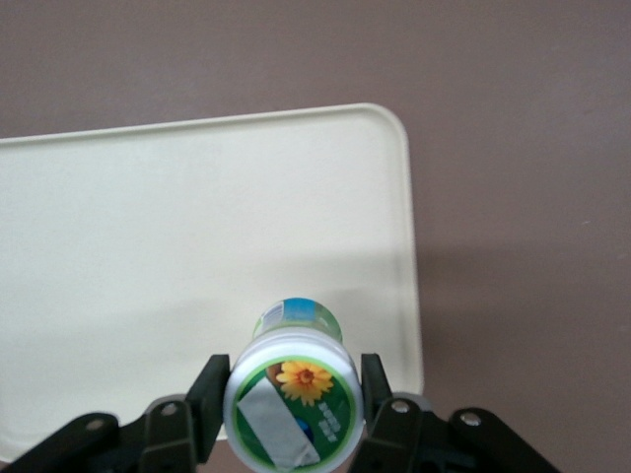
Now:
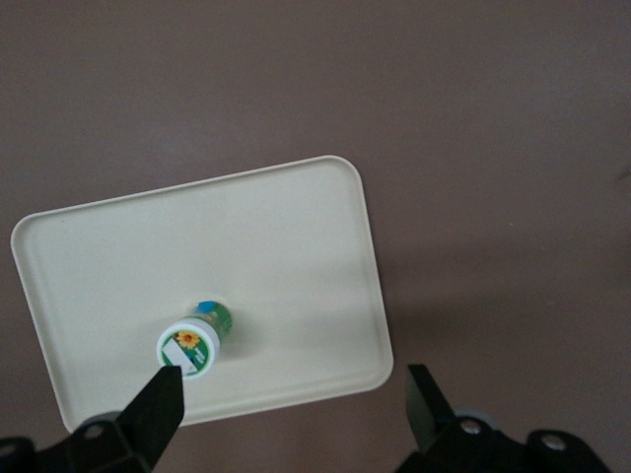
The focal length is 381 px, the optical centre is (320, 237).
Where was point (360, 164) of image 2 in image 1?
[406, 119]
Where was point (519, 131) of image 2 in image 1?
[618, 96]
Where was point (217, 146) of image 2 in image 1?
[212, 76]
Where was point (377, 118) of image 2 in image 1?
[433, 60]
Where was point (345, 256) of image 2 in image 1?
[373, 243]
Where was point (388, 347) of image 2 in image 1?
[417, 366]
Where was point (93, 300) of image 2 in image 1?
[23, 274]
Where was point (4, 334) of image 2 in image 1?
out of view
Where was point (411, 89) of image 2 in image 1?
[484, 24]
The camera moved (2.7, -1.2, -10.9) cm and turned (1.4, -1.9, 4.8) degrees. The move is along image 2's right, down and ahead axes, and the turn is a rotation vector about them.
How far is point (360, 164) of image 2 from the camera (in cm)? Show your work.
In image 1: (406, 119)
Lens distortion: small
With the camera's turn undone = (406, 119) rotated by (-1.4, 1.9, -4.8) degrees = (409, 121)
Shift in x = 409 - 360 = 49 px
Pixels from centre = 409 - 320 = 89 px
Depth = (focal length * move right - pixels from centre * move ahead) / shift = (381 * 2.7 - 89 * (-10.9)) / 49 = (1028.7 - (-970.1)) / 49 = 1998.8 / 49 = 40.8 cm
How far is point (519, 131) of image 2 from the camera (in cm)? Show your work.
In image 1: (618, 96)
Lens distortion: small
With the camera's turn undone = (618, 96) rotated by (-1.4, 1.9, -4.8) degrees = (623, 78)
Shift in x = 623 - 519 = 104 px
Pixels from centre = 623 - 320 = 303 px
Depth = (focal length * move right - pixels from centre * move ahead) / shift = (381 * 2.7 - 303 * (-10.9)) / 104 = (1028.7 - (-3302.7)) / 104 = 4331.4 / 104 = 41.6 cm
